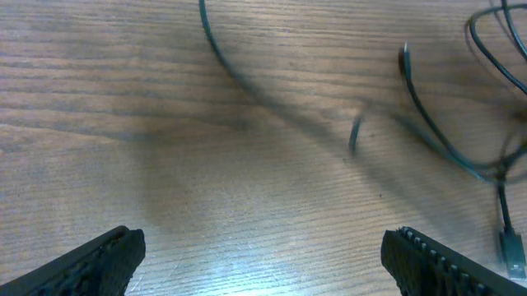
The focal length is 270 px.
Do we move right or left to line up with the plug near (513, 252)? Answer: Right.
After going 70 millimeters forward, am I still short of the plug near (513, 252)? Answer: Yes.
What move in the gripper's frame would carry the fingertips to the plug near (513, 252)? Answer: 233 millimeters right, then 125 millimeters down, then 110 millimeters forward.
